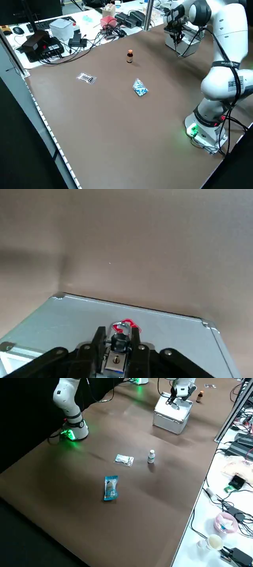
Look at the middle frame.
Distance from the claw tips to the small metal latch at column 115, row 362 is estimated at 35 mm.
